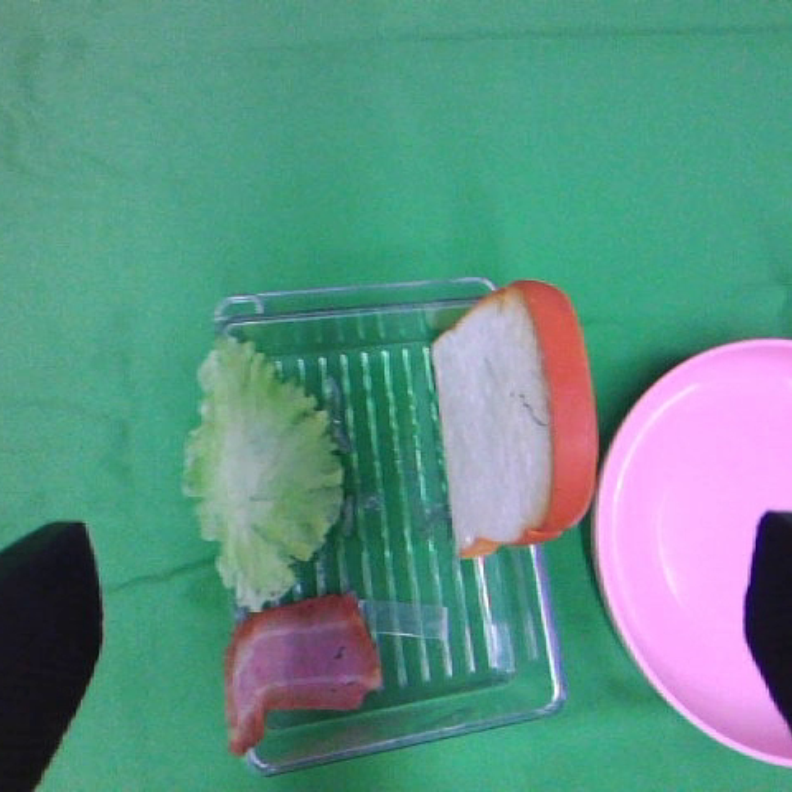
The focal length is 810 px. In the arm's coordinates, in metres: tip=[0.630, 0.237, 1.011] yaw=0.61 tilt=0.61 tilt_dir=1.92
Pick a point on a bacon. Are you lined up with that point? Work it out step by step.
Bacon: at (302, 655)
Going straight down, the gripper lands at: (305, 554)
Error right in the picture ≈ 0.001 m
Error up in the picture ≈ -0.044 m
Picture right, in the arm's axes = (cos(yaw), sin(yaw)) = (cos(0.61), sin(0.61)) = (0.820, 0.573)
Picture up, in the arm's axes = (-sin(yaw), cos(yaw)) = (-0.573, 0.820)
Move = error right × picture right + error up × picture up = 0.001 × (0.820, 0.573) + (-0.044) × (-0.573, 0.820) = (0.026, -0.036) m
Goal = tip + move = (0.630, 0.237) + (0.026, -0.036) = (0.656, 0.201) m
Length of the move = √(0.026² + (-0.036)²) = 0.044 m
Lined up (within 0.02 m)? 0.044 ≥ 0.02, so no
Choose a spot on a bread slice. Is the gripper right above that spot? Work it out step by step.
Bread slice: at (512, 367)
Going straight down, the gripper lands at: (305, 554)
Error right in the picture ≈ 0.069 m
Error up in the picture ≈ 0.071 m
Picture right, in the arm's axes = (cos(yaw), sin(yaw)) = (cos(0.61), sin(0.61)) = (0.820, 0.573)
Picture up, in the arm's axes = (-sin(yaw), cos(yaw)) = (-0.573, 0.820)
Move = error right × picture right + error up × picture up = 0.069 × (0.820, 0.573) + 0.071 × (-0.573, 0.820) = (0.016, 0.098) m
Goal = tip + move = (0.630, 0.237) + (0.016, 0.098) = (0.646, 0.335) m
Length of the move = √(0.016² + 0.098²) = 0.099 m
Lined up (within 0.02 m)? 0.099 ≥ 0.02, so no
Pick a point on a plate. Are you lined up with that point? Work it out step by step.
Plate: at (761, 424)
Going straight down, the gripper lands at: (305, 554)
Error right in the picture ≈ 0.239 m
Error up in the picture ≈ 0.071 m
Picture right, in the arm's axes = (cos(yaw), sin(yaw)) = (cos(0.61), sin(0.61)) = (0.820, 0.573)
Picture up, in the arm's axes = (-sin(yaw), cos(yaw)) = (-0.573, 0.820)
Move = error right × picture right + error up × picture up = 0.239 × (0.820, 0.573) + 0.071 × (-0.573, 0.820) = (0.155, 0.195) m
Goal = tip + move = (0.630, 0.237) + (0.155, 0.195) = (0.785, 0.432) m
Length of the move = √(0.155² + 0.195²) = 0.249 m
Lined up (within 0.02 m)? 0.249 ≥ 0.02, so no
